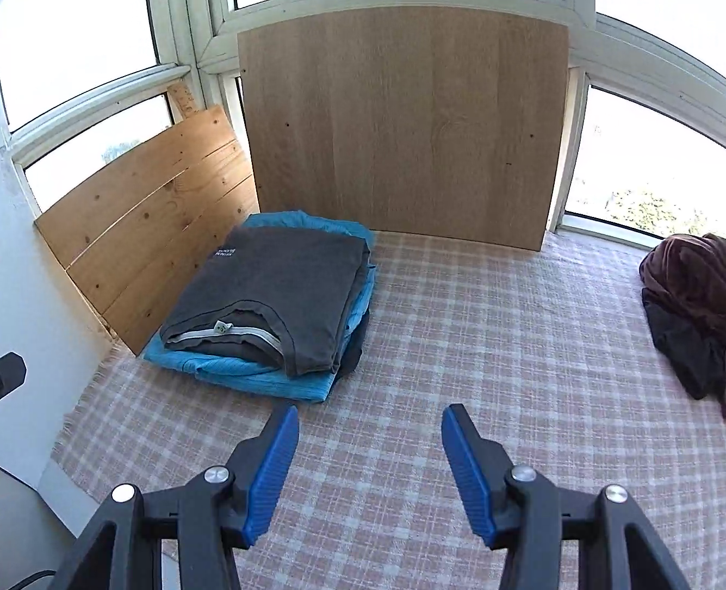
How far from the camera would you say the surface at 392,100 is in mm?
473
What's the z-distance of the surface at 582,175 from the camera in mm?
573
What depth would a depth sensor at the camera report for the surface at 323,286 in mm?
431
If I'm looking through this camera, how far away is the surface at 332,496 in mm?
307
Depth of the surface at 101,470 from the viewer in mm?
309
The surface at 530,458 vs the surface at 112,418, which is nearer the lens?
surface at 530,458
